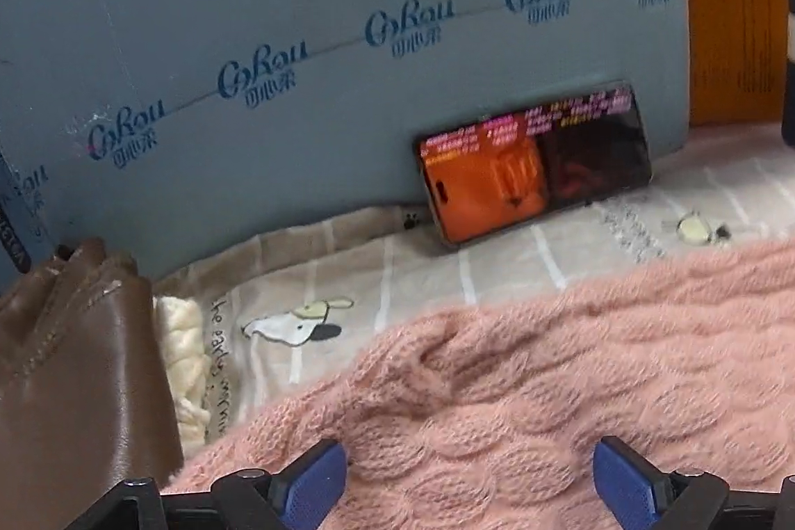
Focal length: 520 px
The real width of the phone is roughly 6.8 centimeters.
The phone appears at a camera distance of 31.2 centimeters.
The distance from the camera to the brown leather garment comes out to 17.1 centimeters.
